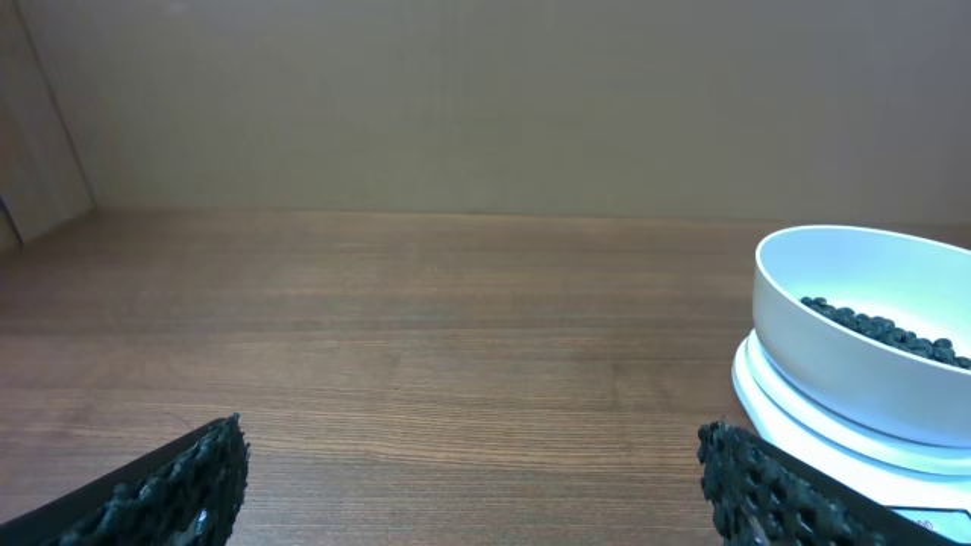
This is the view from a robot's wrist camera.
Q1. Check the distance from my fingertips to the white bowl @ (x=895, y=275). I need it in inches. Leave out the unit.
A1. 15.1

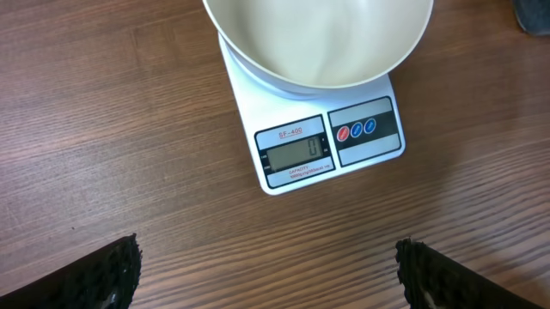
Q2. Check the distance from my fingertips to the display @ (x=296, y=153). I need it in inches. Leave out the unit.
A2. 6.8

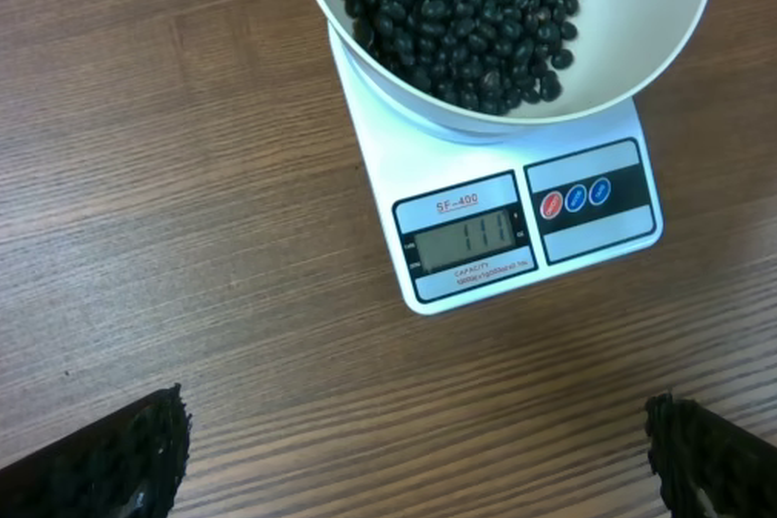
Q3. Check the distance from my fingertips to the white bowl @ (x=642, y=2). I need it in inches. Leave out the unit.
A3. 8.6

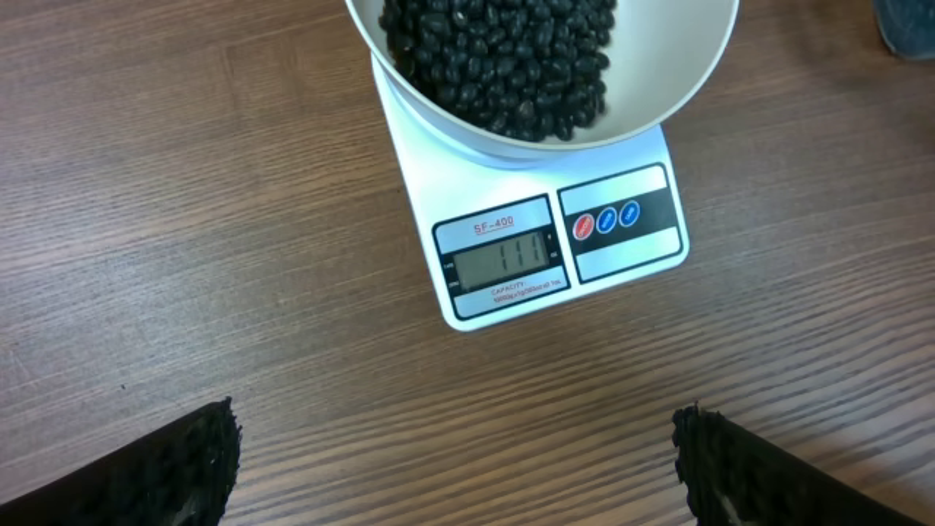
Q4. Check the distance from my fingertips to the scale @ (x=544, y=231). I need it in inches. Leave out the unit.
A4. 7.2

